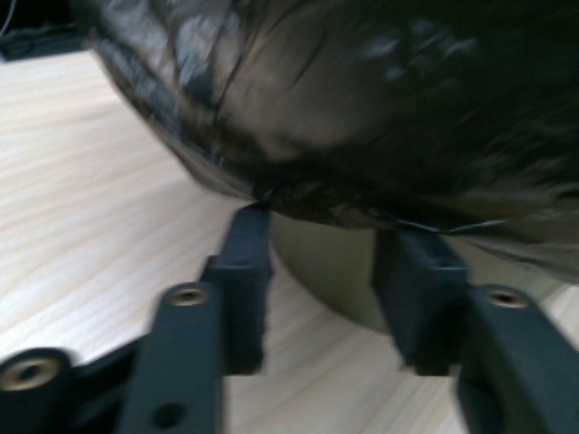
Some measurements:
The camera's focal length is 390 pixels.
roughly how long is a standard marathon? about 42 kilometres
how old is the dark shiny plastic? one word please unknown
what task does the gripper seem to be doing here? handling a bin's plastic liner
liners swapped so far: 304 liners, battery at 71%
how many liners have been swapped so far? 304 liners have been swapped so far.
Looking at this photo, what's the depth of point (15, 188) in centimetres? 21.7 centimeters.
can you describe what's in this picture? a dark two-fingered gripper is reaching toward shiny dark plastic hanging over a pale rounded container on a light wood-grain surface.
